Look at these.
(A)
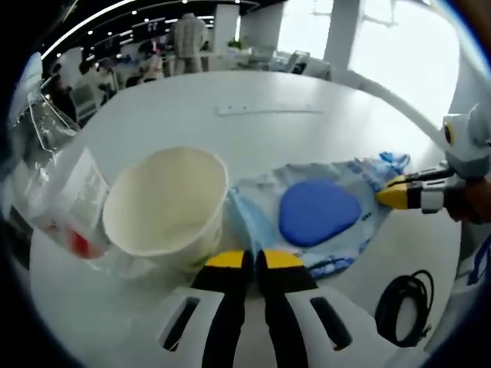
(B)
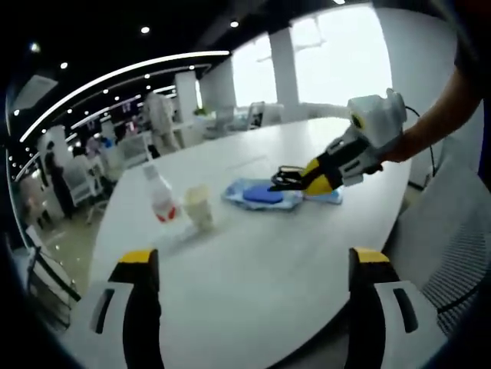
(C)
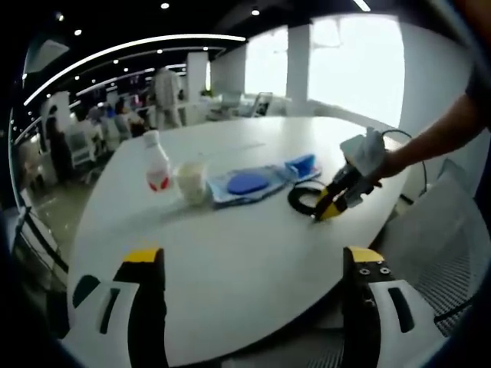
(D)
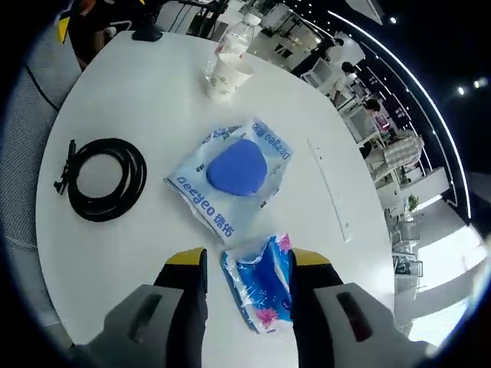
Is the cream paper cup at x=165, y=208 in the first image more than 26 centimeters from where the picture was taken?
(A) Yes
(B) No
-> (B)
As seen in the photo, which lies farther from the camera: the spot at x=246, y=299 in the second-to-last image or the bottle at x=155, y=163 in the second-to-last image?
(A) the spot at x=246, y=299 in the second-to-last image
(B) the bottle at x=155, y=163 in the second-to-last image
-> (B)
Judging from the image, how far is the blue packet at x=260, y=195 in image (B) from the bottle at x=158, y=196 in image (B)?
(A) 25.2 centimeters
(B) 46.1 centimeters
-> (A)
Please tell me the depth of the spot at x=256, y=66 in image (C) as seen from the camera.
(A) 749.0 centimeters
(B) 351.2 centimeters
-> (B)
